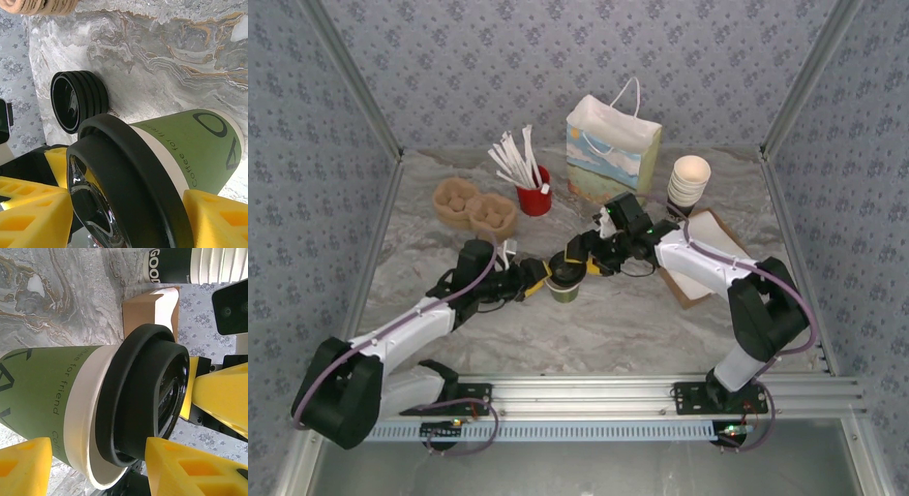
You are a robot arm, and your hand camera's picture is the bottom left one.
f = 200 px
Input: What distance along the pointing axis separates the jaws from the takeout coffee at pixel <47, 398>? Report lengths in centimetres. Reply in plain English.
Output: Around 2.0 cm forward.
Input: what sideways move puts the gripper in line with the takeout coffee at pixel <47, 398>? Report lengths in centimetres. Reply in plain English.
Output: Estimate: 2.7 cm left.
